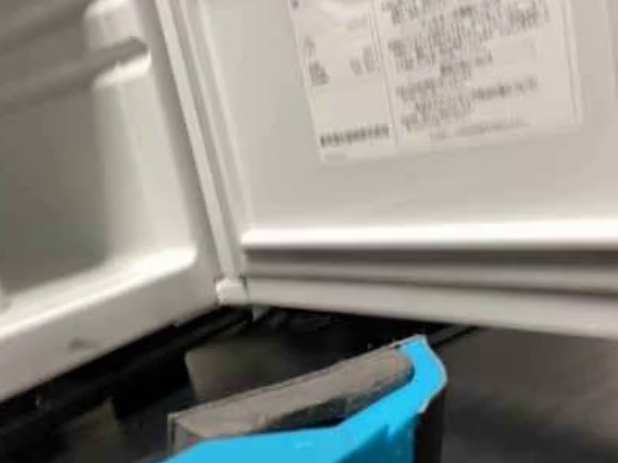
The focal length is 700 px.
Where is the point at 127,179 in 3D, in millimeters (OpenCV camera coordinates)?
(-123, -35, 484)

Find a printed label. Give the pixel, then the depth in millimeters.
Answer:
(434,25), 303 millimeters

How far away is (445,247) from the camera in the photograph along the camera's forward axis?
1.045 feet

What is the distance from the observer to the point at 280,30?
370 millimetres

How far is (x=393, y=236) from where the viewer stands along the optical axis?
342 millimetres

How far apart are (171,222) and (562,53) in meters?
0.282

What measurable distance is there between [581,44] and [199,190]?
0.875 feet

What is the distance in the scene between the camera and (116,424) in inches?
15.43

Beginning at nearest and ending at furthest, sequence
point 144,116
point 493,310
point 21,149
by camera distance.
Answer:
point 493,310, point 144,116, point 21,149

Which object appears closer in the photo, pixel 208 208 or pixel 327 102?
pixel 327 102

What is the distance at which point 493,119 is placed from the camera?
0.960 ft

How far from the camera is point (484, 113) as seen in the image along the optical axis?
0.295 metres

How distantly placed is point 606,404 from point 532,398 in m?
0.032

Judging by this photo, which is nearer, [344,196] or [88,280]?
[344,196]

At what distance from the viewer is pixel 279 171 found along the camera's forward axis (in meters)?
0.399

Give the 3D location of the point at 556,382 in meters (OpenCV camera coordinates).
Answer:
(0.117, 0.071, 0.327)

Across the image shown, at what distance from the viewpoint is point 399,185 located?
1.107ft

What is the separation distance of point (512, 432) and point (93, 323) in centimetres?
24.0
